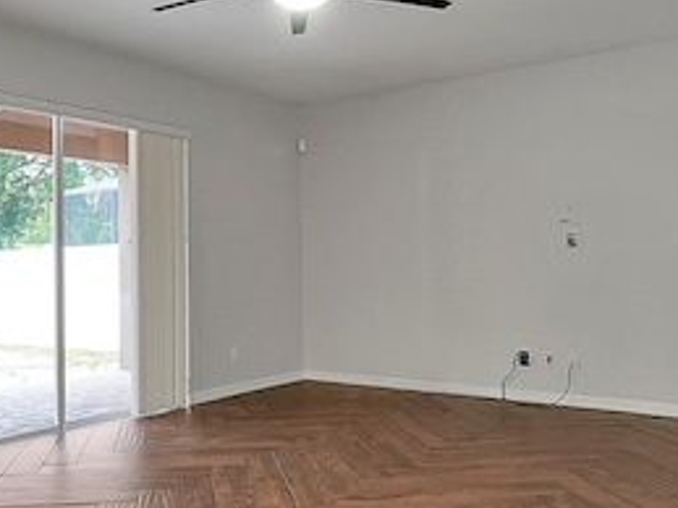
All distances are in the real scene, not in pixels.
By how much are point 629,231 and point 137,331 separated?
374 cm

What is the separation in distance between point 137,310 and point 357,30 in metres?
2.54

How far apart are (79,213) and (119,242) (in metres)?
0.43

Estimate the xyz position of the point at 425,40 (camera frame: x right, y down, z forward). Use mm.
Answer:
(561, -1464, 5411)

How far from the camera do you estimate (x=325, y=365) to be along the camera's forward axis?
7.27 m

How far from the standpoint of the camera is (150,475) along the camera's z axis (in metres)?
3.96

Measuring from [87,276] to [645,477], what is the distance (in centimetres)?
374

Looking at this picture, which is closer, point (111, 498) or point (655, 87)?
point (111, 498)

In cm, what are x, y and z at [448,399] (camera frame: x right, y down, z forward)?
(88, 122, 631)

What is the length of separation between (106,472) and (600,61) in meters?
4.63

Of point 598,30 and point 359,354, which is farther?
point 359,354

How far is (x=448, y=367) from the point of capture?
661 centimetres

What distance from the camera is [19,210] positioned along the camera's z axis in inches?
190

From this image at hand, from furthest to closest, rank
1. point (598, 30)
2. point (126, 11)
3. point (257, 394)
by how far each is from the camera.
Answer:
1. point (257, 394)
2. point (598, 30)
3. point (126, 11)

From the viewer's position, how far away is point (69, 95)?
5042 millimetres

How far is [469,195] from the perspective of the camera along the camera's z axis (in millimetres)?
6536

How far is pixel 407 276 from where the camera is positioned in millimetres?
6833

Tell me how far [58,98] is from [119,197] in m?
0.89

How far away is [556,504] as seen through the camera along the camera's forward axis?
3.61 m

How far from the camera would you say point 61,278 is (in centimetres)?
496

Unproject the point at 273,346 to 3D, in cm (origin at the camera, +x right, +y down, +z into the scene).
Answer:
(-64, 88, 696)

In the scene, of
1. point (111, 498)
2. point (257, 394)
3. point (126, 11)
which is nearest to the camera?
point (111, 498)

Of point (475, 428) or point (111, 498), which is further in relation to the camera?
point (475, 428)
